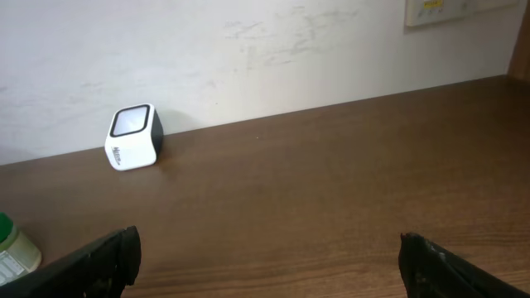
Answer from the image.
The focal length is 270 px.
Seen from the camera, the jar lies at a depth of 0.310 meters.
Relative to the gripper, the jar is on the left.
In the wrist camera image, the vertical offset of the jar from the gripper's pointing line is 0.173 meters down.
